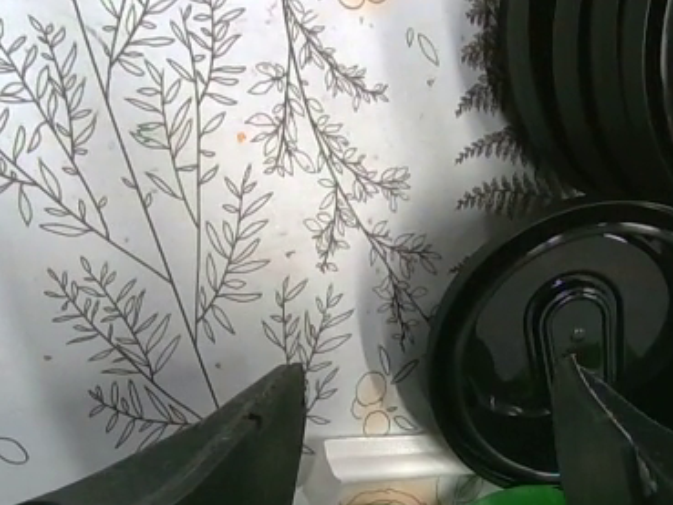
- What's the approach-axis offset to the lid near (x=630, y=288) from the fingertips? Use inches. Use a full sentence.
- The forward offset of the lid near (x=630, y=288) from the gripper's fingertips along the approach axis is 1.9 inches.
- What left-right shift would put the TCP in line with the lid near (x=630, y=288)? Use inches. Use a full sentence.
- The left-right offset of the lid near (x=630, y=288) with respect to the end effector is 2.2 inches to the right.
